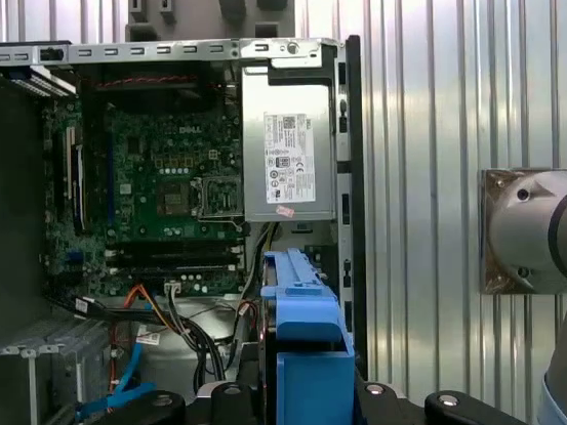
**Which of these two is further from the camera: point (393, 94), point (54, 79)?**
Point (393, 94)

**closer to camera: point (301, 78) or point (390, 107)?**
Point (301, 78)

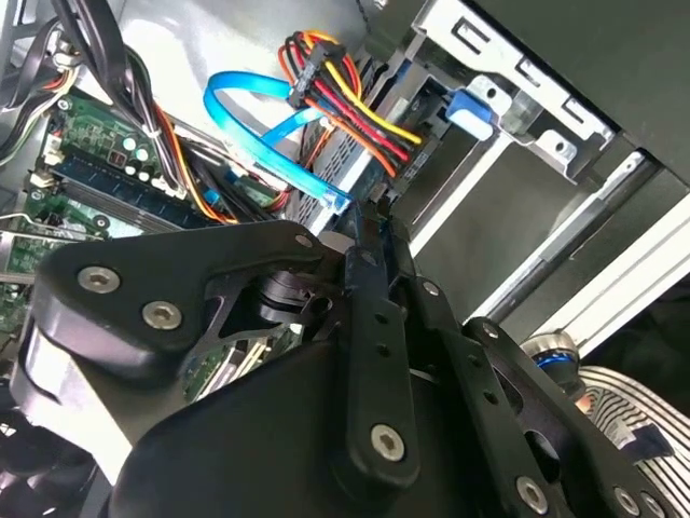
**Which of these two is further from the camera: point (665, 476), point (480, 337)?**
Point (665, 476)

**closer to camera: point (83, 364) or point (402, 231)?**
Point (83, 364)

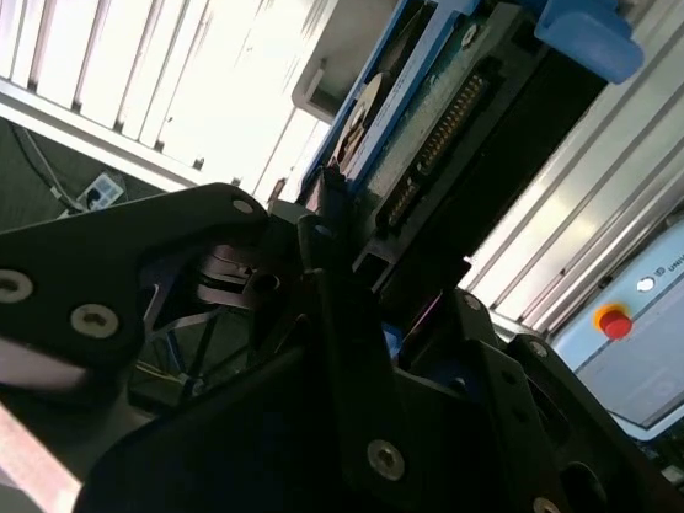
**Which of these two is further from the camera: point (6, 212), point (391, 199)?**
Point (6, 212)

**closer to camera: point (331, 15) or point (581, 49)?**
Point (581, 49)

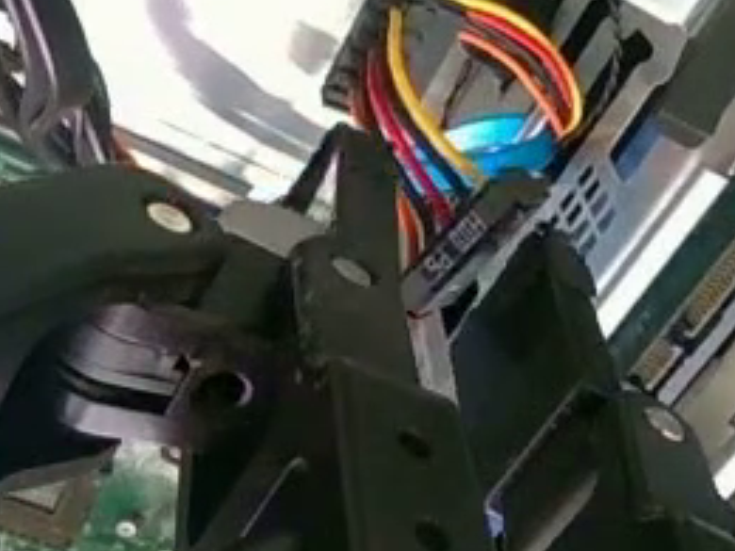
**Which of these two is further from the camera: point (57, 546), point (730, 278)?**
Point (57, 546)

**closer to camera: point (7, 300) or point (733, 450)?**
Point (7, 300)

